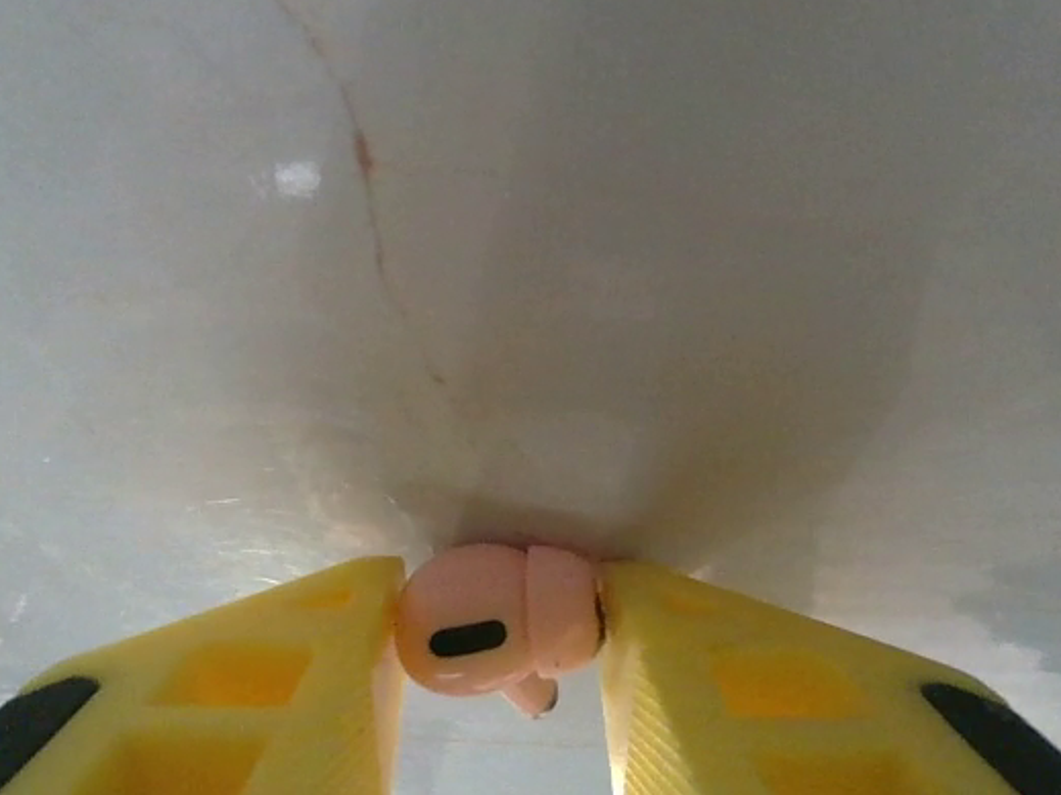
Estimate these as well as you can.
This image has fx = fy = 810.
The span of the earbud from edge to edge is 0.6 inches.
From one end to the other, the earbud is roughly 0.9 inches.
The depth of the earbud is 3.3 inches.
